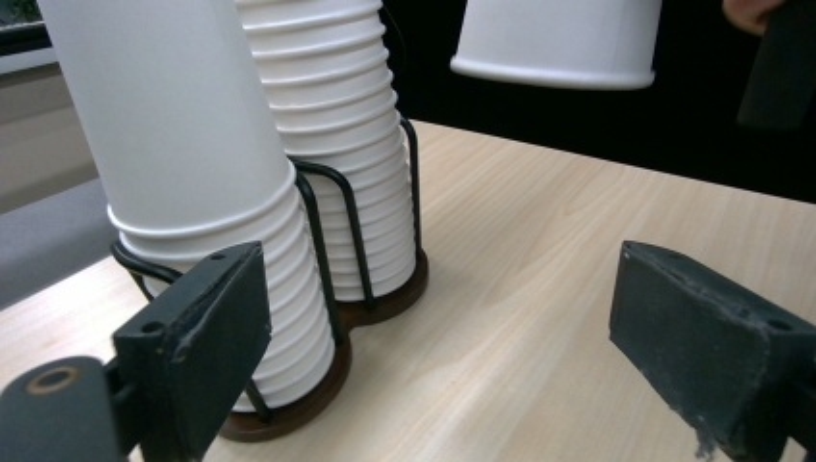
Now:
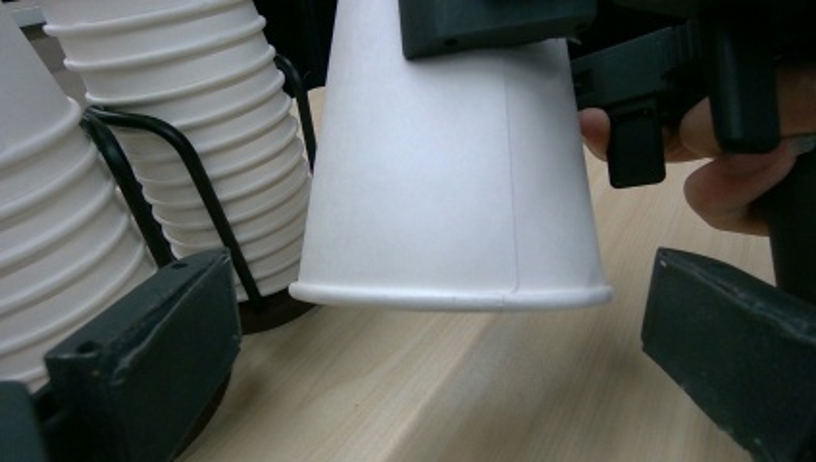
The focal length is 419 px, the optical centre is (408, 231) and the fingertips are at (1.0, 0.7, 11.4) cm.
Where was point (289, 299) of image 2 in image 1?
[393, 300]
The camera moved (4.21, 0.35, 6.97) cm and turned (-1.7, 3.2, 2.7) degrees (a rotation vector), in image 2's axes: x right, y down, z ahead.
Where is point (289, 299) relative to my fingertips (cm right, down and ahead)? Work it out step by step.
Match in image 1: (393, 300)
Lens distortion: small
Without the rotation = (393, 300) rotated by (1.7, -3.2, -2.7) degrees = (373, 289)
Disparity in x = 373 - 289 = 84 px
Pixels from centre = 373 - 408 = -35 px
Depth = (focal length * move right - pixels from centre * move ahead) / disparity = (419 * 4.21 - (-35) * 6.97) / 84 = (1763.99 - (-243.95)) / 84 = 2007.94 / 84 = 23.9 cm
Right of the camera = (x - centre x) * depth / focal length = (289 - 408) * 23.9 / 419 = -6.8 cm
Down from the camera = (y - centre y) * depth / focal length = (299 - 231) * 23.9 / 419 = 3.9 cm
Offset = (right, down, depth) - fingertips = (-6.8, 3.9, 23.9) - (1.0, 0.7, 11.4) = (-7.8, 3.2, 12.5) cm
Between the fingers? no
